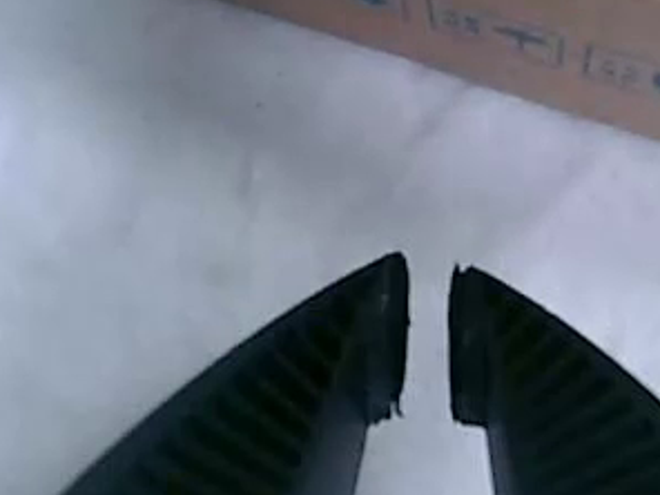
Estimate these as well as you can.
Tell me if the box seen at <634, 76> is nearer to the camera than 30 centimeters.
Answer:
yes
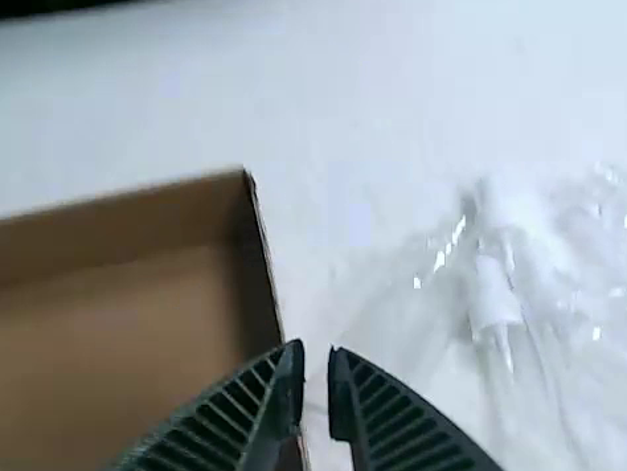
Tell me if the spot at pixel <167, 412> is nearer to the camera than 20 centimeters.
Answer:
no
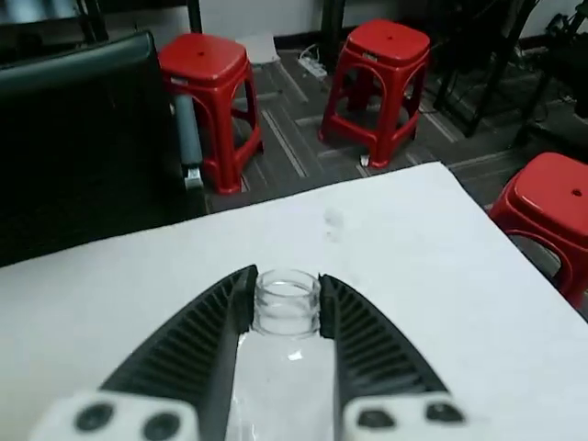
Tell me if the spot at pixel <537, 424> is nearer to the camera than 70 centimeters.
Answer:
yes
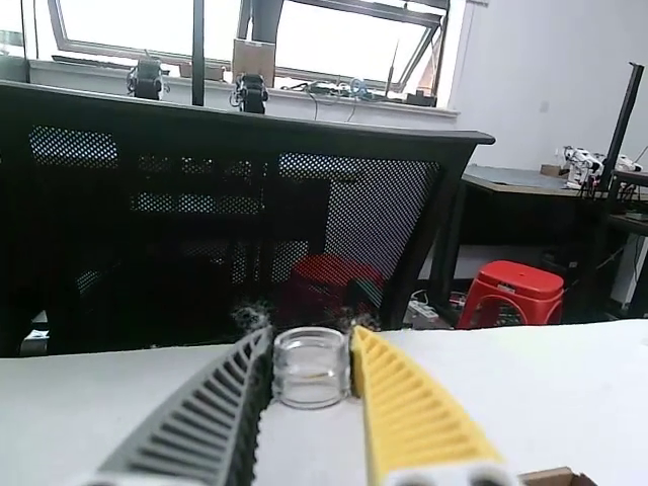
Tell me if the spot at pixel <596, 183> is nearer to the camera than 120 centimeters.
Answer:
no
